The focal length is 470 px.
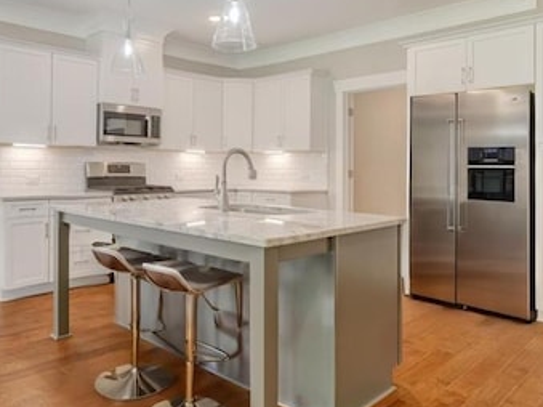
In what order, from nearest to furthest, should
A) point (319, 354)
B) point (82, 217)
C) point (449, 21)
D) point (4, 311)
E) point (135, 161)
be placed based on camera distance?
point (319, 354) → point (82, 217) → point (4, 311) → point (449, 21) → point (135, 161)

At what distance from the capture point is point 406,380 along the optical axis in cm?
287

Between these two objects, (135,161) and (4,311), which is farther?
(135,161)

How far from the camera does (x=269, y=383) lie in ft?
6.59

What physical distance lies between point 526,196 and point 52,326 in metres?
3.80

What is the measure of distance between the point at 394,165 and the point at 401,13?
222 cm

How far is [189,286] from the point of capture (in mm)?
2140

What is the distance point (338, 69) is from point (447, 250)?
2.52 meters

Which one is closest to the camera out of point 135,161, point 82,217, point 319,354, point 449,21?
point 319,354

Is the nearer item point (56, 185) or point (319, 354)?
point (319, 354)

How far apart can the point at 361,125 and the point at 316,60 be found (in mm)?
1103

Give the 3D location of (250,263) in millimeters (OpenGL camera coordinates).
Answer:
(-91, -240, -1972)

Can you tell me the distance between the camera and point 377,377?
8.56ft

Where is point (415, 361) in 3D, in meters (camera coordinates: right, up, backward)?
(0.90, -0.98, -3.14)

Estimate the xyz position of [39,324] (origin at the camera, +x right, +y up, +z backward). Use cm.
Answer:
(-180, -92, -364)

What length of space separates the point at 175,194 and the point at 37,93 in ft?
6.13

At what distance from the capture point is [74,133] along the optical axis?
15.7ft

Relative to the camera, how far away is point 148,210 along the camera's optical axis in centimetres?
288

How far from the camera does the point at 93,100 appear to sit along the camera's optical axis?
4.89m

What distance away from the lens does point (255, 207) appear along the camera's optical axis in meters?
3.16

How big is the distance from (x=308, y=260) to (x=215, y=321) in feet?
2.87

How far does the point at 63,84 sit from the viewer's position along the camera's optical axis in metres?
4.64

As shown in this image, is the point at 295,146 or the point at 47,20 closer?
the point at 47,20
